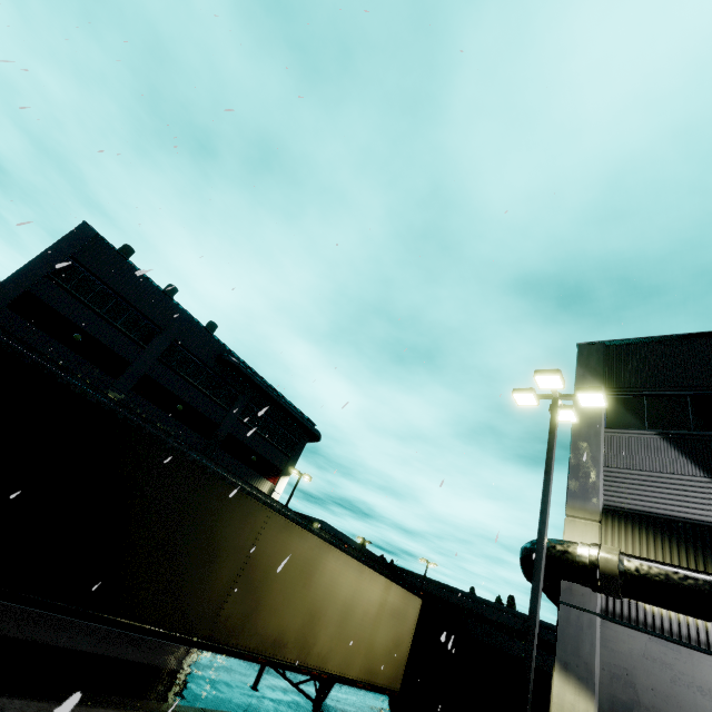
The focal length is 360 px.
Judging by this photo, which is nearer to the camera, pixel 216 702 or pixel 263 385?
pixel 216 702

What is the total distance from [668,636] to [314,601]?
874 cm

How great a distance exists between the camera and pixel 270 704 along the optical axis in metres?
9.49

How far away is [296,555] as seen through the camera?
8.42 metres

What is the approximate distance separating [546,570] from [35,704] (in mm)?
11296

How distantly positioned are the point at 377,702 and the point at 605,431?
1462 centimetres

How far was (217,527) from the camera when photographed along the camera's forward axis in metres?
7.07

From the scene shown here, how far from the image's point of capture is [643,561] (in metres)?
8.98

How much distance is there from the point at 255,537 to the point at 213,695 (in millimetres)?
4307

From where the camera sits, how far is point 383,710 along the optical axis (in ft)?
47.0

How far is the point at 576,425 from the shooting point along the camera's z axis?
43.7 ft

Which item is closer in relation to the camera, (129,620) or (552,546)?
(129,620)

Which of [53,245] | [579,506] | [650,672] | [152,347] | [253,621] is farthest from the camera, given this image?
[152,347]

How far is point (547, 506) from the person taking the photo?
898 centimetres

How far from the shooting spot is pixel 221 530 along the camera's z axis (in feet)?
23.4

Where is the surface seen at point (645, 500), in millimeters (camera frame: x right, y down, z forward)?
(8891, 4420, 10922)

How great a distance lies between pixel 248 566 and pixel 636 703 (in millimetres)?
9834

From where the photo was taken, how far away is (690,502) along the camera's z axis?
1032cm

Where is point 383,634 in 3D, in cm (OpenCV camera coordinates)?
(80, 823, 1051)

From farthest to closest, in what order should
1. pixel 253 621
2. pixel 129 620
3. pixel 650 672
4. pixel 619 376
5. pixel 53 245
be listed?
pixel 53 245, pixel 619 376, pixel 650 672, pixel 253 621, pixel 129 620

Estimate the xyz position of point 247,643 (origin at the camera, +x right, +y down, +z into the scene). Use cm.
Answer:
(-224, 594, 735)

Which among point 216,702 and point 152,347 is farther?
point 152,347

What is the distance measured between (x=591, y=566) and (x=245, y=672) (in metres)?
10.6
